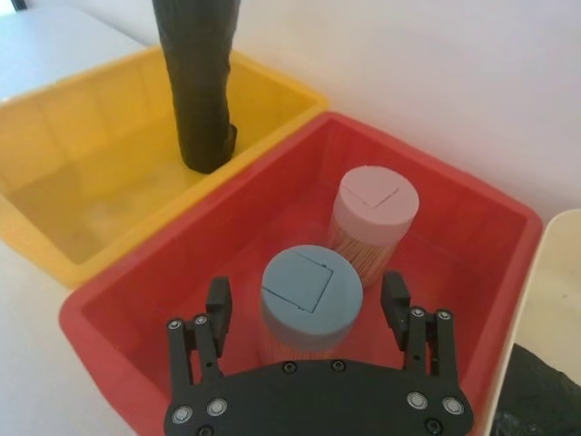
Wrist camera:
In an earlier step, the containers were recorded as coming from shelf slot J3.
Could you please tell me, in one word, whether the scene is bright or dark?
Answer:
Bright
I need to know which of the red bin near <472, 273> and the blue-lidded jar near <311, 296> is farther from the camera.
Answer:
the red bin
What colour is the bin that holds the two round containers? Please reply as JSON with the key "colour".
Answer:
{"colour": "red"}
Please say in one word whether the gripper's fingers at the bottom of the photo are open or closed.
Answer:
Open
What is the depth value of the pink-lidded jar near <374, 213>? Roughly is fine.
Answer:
0.20 meters
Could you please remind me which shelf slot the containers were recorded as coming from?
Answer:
The containers were recorded as coming from shelf slot J3.
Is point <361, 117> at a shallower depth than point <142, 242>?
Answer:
no
